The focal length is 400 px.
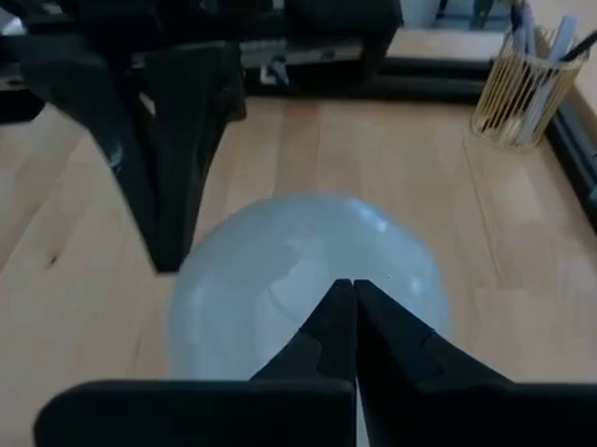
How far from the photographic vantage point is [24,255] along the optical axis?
1.130ft

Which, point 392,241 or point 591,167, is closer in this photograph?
point 392,241

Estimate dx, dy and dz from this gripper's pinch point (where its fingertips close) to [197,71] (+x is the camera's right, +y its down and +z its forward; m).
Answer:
(-0.048, -0.070, 0.027)

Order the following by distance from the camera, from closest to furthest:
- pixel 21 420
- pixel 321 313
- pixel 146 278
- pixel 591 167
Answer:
pixel 321 313
pixel 21 420
pixel 146 278
pixel 591 167

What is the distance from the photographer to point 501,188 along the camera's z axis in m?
0.392

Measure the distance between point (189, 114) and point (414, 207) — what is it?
0.278 m

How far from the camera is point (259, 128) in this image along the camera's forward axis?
44.9 cm

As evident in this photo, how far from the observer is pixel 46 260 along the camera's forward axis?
0.342 meters

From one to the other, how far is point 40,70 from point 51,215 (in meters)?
0.282

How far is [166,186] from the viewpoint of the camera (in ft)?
0.470

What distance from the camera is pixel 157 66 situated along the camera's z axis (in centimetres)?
13.4

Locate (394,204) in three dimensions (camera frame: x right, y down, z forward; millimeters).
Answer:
(91, -18, 380)

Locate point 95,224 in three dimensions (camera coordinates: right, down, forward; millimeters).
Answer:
(-180, 1, 365)

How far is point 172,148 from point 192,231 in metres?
0.031

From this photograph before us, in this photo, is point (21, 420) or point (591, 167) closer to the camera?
point (21, 420)

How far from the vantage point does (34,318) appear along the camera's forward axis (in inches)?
12.16

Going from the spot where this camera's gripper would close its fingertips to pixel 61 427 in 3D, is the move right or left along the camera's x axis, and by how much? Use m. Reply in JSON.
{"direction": "left", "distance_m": 0.036}

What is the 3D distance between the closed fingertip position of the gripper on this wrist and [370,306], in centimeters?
2.2

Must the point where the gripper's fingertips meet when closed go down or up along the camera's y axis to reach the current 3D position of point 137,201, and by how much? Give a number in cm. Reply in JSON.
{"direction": "up", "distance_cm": 2.7}

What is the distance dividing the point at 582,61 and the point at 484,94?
3.60 inches

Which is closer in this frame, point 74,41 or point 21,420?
point 74,41

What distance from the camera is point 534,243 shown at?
13.78 inches

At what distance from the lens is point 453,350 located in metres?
0.066

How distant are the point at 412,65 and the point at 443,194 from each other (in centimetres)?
19.9

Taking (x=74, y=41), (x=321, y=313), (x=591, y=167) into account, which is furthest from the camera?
(x=591, y=167)

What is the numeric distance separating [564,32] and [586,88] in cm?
16.5

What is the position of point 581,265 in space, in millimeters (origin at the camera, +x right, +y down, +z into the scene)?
(243, 36, 337)
